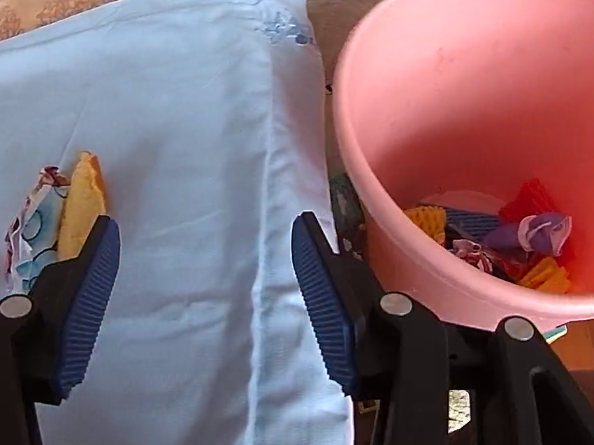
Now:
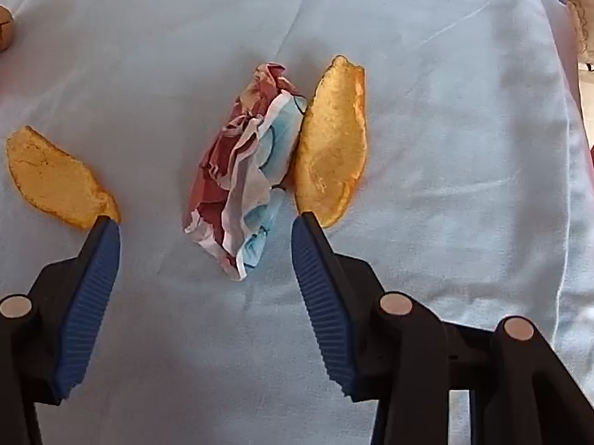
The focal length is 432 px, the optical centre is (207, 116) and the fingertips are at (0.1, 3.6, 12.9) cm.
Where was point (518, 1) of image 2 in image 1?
[241, 60]
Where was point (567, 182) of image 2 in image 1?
[262, 202]
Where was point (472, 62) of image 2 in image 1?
[202, 124]
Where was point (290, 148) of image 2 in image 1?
[56, 222]
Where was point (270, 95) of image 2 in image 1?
[42, 190]
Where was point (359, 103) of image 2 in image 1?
[95, 182]
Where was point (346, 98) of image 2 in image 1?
[89, 180]
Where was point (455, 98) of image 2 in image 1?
[185, 156]
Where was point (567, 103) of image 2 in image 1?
[275, 135]
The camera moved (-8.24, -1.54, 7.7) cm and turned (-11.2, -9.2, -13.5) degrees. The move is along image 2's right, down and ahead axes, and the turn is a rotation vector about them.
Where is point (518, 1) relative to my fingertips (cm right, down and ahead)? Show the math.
Match in image 1: (241, 60)
Lens distortion: too large to triangulate
Estimated depth ~ 17.7 cm
Right of the camera ~ 16.3 cm
Down from the camera ~ -6.1 cm
From the fingertips = (right, down, depth) - fingertips = (16.3, -6.1, 17.7) - (0.1, 3.6, 12.9) = (16.2, -9.7, 4.8) cm
Between the fingers? no
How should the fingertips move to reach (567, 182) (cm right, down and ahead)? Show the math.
Match in image 1: (262, 202)
Lens distortion: too large to triangulate
Estimated depth ~ 11.9 cm
Right of the camera ~ 13.5 cm
Down from the camera ~ 2.5 cm
From the fingertips = (right, down, depth) - fingertips = (13.5, 2.5, 11.9) - (0.1, 3.6, 12.9) = (13.4, -1.1, -1.0) cm
Between the fingers? no
